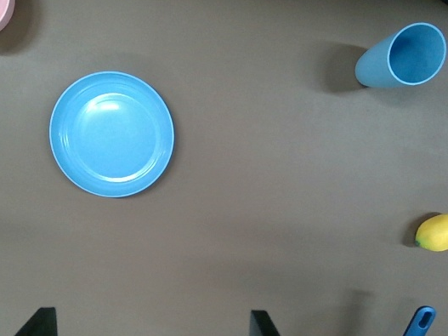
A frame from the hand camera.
Report the horizontal and vertical correction that brings the gripper in line with the blue plate near (112,133). In mm, please.
Translate 93 mm left and 120 mm up.

How far is the blue plate near (112,133) in front of your fingers, counting only the direction they point? In mm, please.
The blue plate near (112,133): 395 mm.

